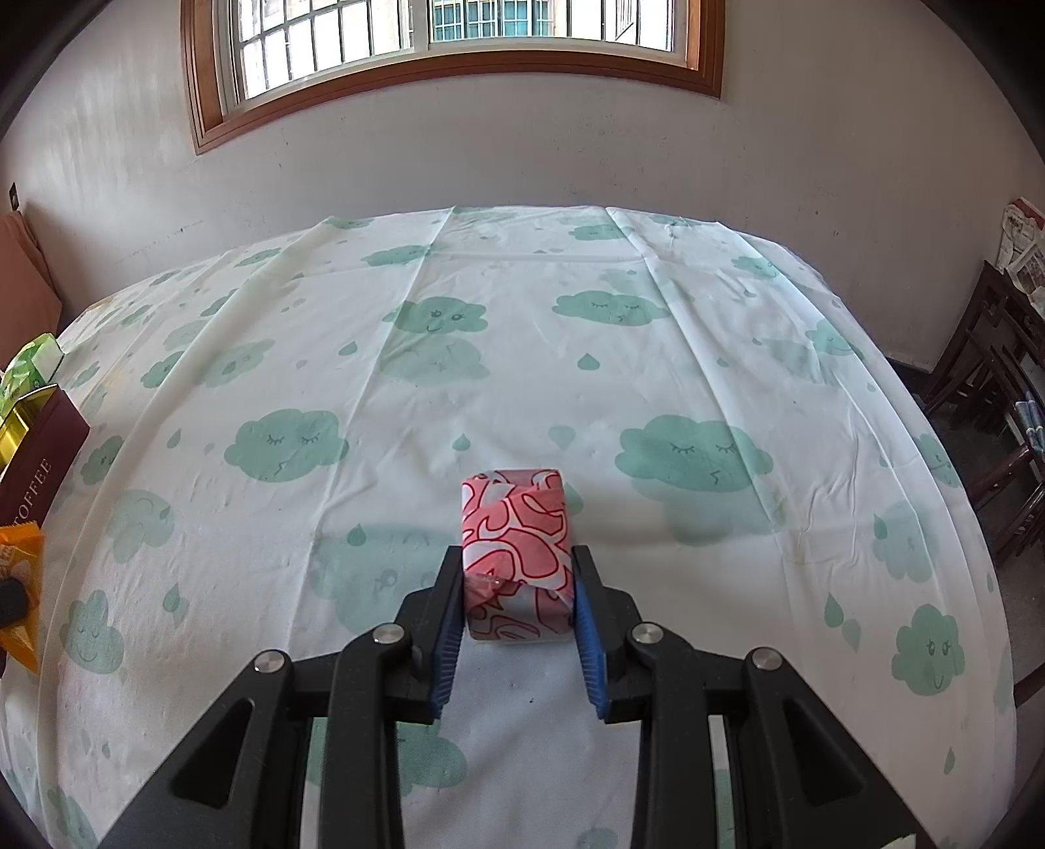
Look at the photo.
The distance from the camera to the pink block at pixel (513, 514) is 114 mm.
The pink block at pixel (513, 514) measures 29 mm across.
